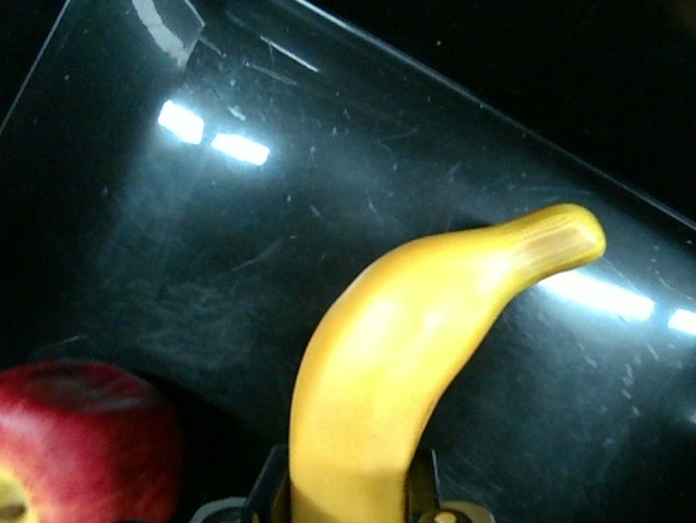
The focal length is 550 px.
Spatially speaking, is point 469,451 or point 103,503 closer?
point 103,503

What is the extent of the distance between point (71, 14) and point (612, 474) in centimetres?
25.6

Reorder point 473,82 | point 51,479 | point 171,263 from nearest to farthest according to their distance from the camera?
point 51,479
point 473,82
point 171,263

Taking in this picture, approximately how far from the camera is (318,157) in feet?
0.651

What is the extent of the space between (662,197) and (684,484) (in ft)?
0.327

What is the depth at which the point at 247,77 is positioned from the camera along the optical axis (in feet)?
0.667

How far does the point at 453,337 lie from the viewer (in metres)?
0.134

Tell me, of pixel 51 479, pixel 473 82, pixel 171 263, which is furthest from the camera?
pixel 171 263

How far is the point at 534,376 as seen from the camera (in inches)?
7.31

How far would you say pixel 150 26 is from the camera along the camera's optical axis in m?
0.209

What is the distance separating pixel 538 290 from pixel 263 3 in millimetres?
141

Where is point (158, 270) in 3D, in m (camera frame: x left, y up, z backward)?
(0.069, -0.004, -0.205)

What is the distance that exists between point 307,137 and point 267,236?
0.124 feet

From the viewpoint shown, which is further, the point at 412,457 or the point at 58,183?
the point at 58,183

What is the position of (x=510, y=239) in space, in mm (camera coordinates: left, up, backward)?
(-43, 6, -144)

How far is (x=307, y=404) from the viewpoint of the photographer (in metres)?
0.137

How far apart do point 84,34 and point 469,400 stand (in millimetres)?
193

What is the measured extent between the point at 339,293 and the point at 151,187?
7.9cm

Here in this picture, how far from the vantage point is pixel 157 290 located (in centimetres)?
20.5

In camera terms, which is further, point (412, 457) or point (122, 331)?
point (122, 331)

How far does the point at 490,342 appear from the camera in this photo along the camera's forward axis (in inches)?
7.40

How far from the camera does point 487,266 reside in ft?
0.458

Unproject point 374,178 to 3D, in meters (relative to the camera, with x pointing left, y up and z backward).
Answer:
(-0.010, 0.029, -0.195)
